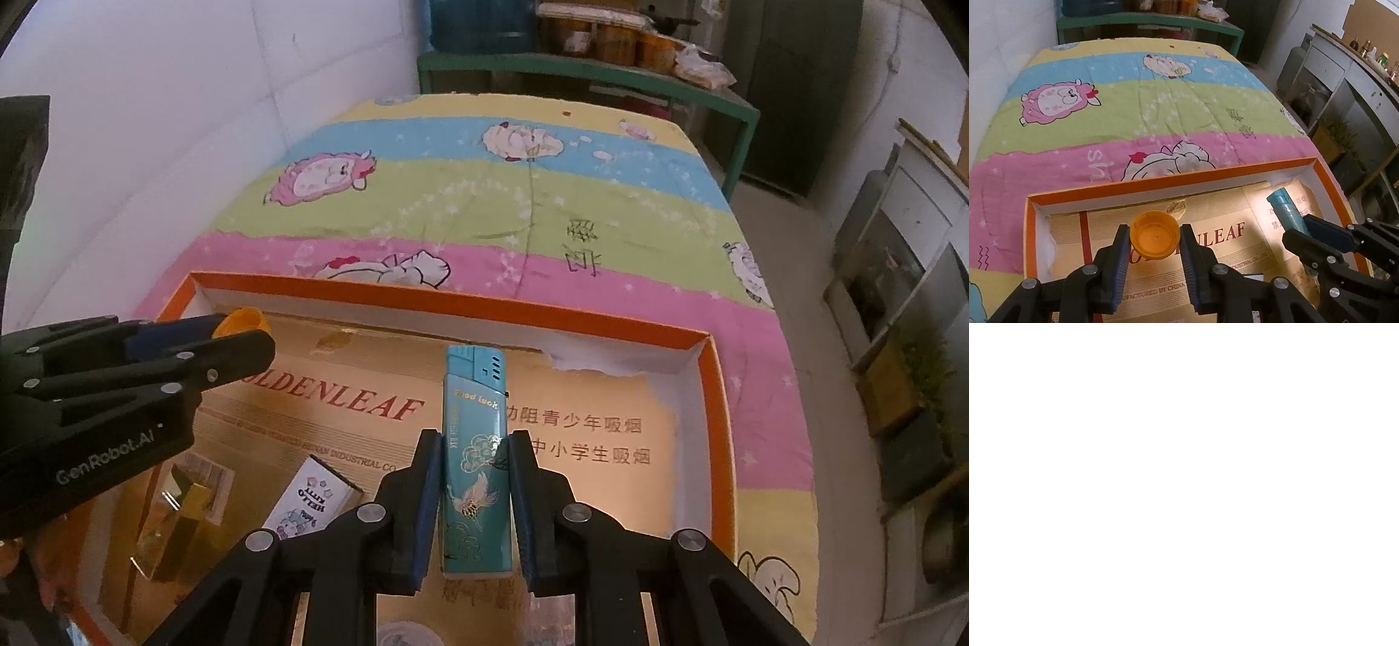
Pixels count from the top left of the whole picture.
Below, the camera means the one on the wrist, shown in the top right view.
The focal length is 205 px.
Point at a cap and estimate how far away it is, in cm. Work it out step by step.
Position in the image: (1154, 237)
Edge pixels: (1154, 210), (1154, 260)
Apparent size = 260 − 210 = 50 px
Real size ≈ 3.0 cm
Depth = focal length × real size ÷ apparent size = 205 × 3.0 ÷ 50 = 12.3 cm
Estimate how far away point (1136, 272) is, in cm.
13.3
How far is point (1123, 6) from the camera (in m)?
0.611
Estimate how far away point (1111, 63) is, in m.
0.319
